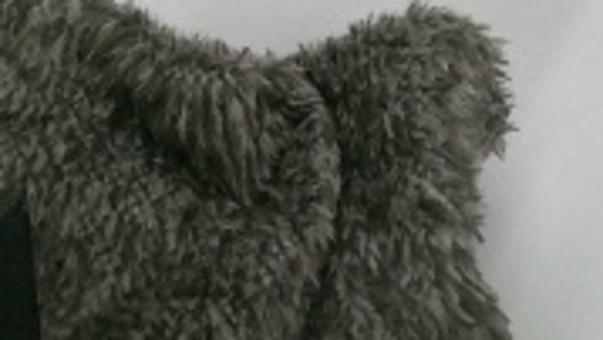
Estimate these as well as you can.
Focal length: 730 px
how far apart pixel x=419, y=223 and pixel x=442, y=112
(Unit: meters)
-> 0.020 meters
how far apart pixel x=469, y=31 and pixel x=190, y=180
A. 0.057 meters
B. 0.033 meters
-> A
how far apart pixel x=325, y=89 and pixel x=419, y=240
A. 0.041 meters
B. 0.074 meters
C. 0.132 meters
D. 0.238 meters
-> A
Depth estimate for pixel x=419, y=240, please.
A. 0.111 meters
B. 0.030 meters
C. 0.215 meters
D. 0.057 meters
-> A
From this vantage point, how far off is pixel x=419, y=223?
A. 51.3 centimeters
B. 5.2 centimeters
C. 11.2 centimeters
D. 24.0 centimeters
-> C
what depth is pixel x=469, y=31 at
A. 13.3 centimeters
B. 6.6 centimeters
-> A
